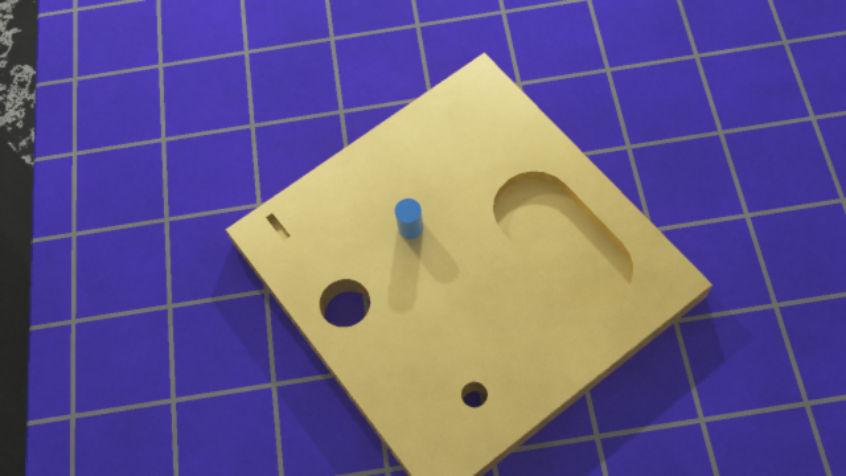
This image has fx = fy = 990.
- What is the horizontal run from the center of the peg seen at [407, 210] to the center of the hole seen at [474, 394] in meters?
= 0.10
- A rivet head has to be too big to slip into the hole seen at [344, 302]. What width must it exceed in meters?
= 0.03
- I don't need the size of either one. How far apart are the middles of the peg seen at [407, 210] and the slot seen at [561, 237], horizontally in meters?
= 0.08
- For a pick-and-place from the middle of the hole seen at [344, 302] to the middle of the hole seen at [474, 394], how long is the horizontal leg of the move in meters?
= 0.08
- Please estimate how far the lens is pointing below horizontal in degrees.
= 65
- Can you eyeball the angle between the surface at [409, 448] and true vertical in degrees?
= 90
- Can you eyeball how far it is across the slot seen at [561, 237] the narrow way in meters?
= 0.04
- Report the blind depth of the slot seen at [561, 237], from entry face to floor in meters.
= 0.01
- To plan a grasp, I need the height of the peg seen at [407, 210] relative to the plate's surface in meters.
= 0.02
